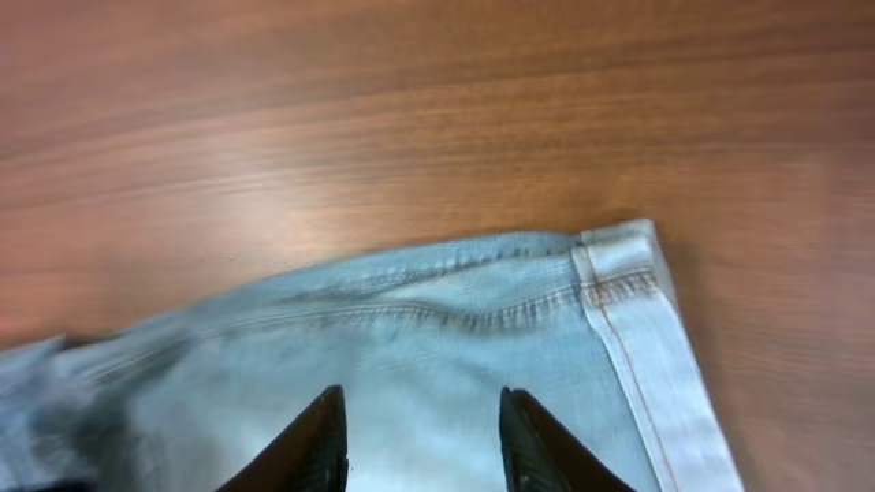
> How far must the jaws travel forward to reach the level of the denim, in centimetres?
16.3 cm from the fingertips.
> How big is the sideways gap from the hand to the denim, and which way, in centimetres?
It comes to 21.0 cm to the left.
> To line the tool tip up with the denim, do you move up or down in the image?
Down, as the camera sees it.
